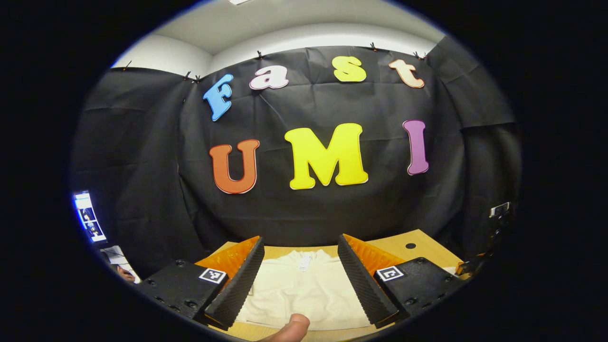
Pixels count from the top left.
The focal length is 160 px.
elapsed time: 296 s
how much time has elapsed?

296 seconds

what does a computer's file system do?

it organizes how files are stored, named and found on a drive.

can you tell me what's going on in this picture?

a fisheye view shows two gripper jaws over a table with a pale piece of cloth on it, a fingertip at the bottom, and colorful letters hanging on a black curtain behind.

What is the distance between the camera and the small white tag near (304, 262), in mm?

It's about 526 millimeters away.

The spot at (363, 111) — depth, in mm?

Approximately 611 millimeters.

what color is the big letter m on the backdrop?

bright yellow

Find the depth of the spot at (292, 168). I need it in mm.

It's roughly 658 millimeters from the lens.

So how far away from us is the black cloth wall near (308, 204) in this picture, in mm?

Looks like 657 millimeters.

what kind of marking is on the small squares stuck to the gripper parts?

a black and white blocky code pattern

